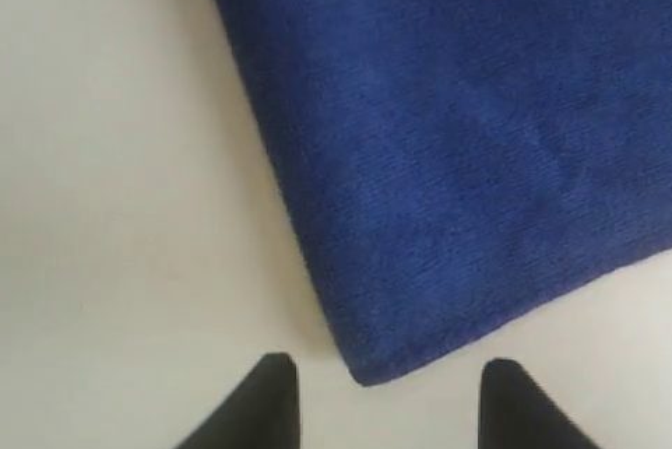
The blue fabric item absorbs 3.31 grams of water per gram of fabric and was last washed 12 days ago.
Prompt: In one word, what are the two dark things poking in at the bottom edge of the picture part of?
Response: Gripper

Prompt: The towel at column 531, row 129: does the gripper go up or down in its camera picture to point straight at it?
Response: In the picture, up.

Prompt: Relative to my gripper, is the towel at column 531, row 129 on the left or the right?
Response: Easy: right.

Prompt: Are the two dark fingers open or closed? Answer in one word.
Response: Open

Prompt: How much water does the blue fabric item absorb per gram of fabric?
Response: 3.31 grams

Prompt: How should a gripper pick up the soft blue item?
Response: Pinch it gently near a corner or edge and lift it slowly.

